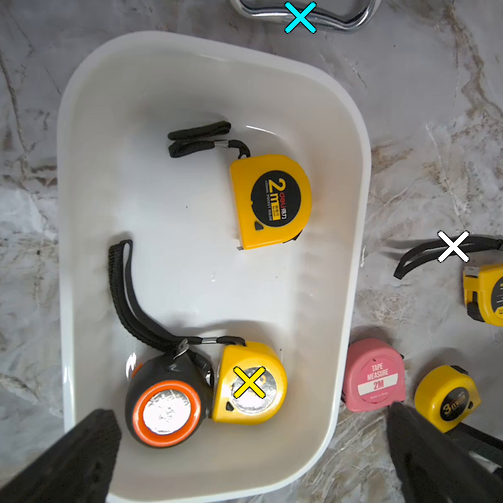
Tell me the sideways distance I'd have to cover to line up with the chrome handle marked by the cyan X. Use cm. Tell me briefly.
I'd say 3.3 cm right.
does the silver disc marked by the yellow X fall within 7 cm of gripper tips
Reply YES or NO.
NO
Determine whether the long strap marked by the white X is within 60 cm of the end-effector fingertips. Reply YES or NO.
YES
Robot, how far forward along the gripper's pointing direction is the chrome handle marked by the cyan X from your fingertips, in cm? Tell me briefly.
Approx. 18.5 cm.
